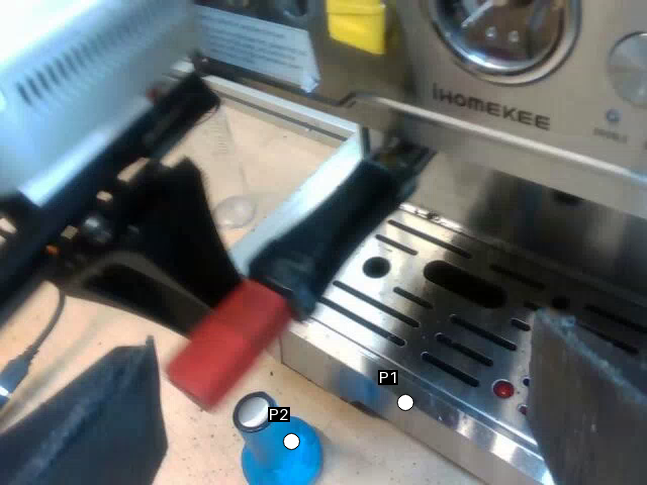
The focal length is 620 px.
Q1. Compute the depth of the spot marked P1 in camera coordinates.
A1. 0.347 meters

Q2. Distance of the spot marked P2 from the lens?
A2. 0.366 meters

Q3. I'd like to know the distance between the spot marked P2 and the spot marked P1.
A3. 0.073 meters

